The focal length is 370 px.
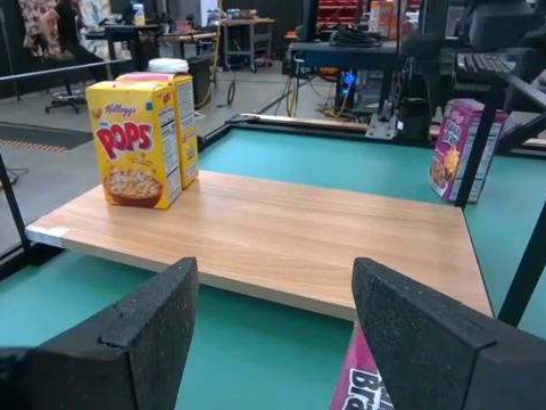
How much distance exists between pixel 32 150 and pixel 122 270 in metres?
3.205

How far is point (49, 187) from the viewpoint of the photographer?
2275 mm

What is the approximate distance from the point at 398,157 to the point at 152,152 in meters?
0.450

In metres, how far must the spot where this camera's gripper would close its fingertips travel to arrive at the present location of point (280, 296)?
0.174

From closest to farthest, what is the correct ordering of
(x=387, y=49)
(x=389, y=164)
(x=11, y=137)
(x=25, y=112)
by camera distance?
(x=389, y=164) → (x=387, y=49) → (x=11, y=137) → (x=25, y=112)

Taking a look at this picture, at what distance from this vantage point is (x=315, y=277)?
11.49 inches

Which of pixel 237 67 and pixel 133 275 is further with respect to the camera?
pixel 237 67

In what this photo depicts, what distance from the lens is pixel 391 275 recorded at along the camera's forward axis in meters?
0.093

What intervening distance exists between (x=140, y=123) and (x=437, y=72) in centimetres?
36.5

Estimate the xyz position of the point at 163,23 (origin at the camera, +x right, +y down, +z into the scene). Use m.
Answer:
(-1.086, -1.786, 3.545)

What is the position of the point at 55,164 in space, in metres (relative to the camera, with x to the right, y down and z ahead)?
(-1.633, -0.303, 2.622)

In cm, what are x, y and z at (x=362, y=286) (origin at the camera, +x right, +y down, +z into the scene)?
(2.3, 2.2, 9.9)

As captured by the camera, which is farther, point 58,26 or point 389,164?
point 58,26

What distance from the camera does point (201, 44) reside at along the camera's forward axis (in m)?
4.383

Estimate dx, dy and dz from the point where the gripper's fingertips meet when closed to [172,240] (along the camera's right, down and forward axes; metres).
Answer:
(-0.093, 0.012, 0.219)

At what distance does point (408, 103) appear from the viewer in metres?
0.681

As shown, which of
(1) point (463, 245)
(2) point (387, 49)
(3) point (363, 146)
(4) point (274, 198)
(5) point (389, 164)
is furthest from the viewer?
(2) point (387, 49)

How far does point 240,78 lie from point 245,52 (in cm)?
41.4

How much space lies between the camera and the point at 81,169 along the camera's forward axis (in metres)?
2.562

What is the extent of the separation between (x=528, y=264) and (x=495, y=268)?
0.623ft

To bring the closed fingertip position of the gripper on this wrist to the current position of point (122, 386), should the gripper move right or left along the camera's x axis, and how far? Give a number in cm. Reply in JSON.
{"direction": "left", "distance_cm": 2.4}

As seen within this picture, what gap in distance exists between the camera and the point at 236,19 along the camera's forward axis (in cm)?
443.9

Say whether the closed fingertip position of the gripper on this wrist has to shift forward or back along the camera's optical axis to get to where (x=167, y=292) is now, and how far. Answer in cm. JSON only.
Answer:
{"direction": "back", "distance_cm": 3.2}

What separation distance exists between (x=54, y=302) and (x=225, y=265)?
0.161 metres

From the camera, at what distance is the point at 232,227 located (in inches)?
13.98

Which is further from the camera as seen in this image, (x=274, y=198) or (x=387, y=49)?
(x=387, y=49)

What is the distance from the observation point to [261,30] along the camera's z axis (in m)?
4.786
